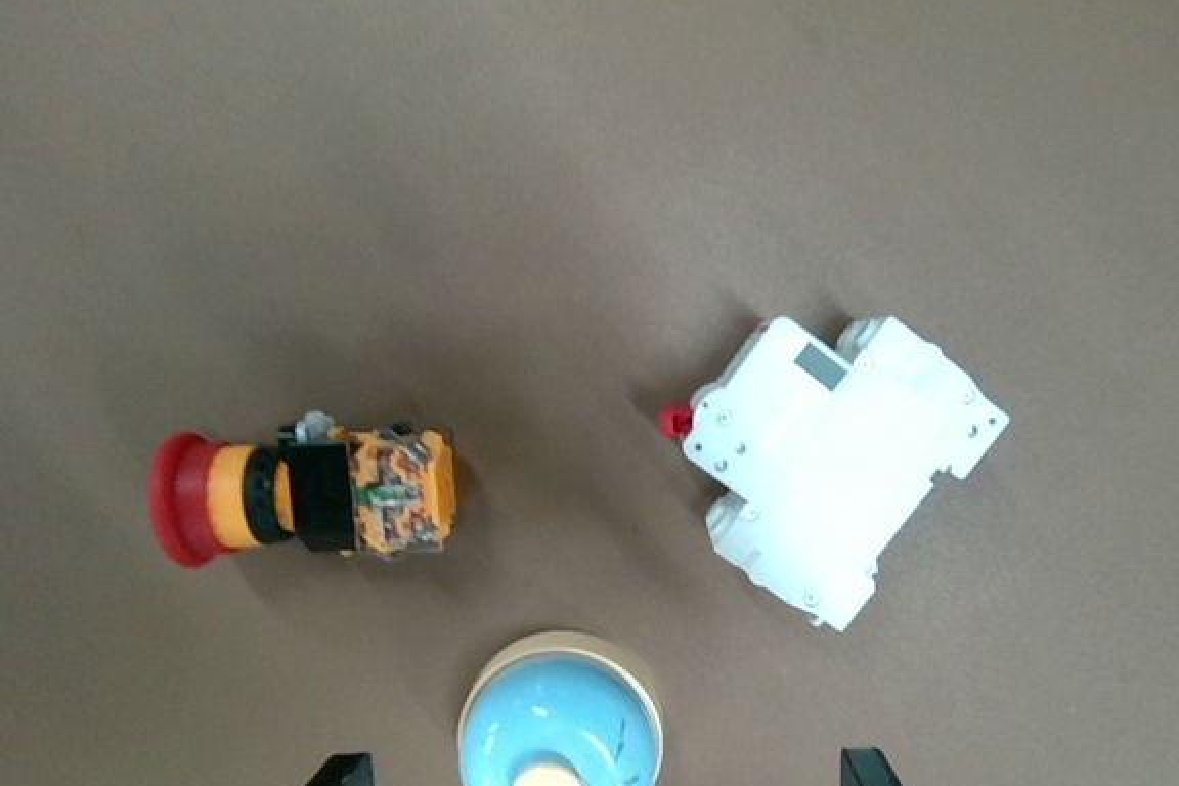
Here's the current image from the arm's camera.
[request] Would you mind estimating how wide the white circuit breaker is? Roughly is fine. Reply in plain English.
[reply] Just about 63mm.
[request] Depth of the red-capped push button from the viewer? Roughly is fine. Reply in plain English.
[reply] The depth is 214mm.
